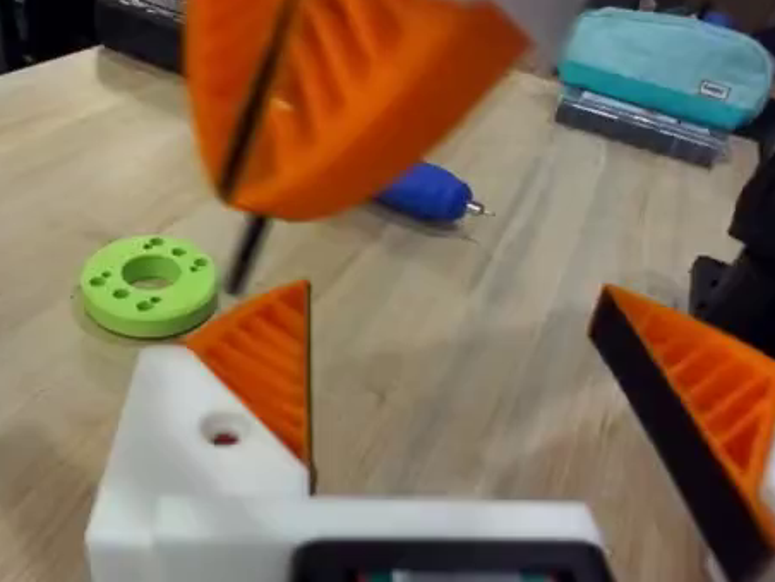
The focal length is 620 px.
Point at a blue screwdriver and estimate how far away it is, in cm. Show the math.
Location: (431, 196)
Edges: (429, 221), (447, 171)
Size in the image = √((447 - 429)² + (221 - 171)²) = 53 px
Physical size ≈ 4.4 cm
Distance from the camera = focal length · physical size / size in the image = 620 · 4.4 / 53 = 51.5 cm
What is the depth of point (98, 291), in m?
0.389
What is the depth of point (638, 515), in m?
0.334
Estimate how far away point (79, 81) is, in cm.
67.9
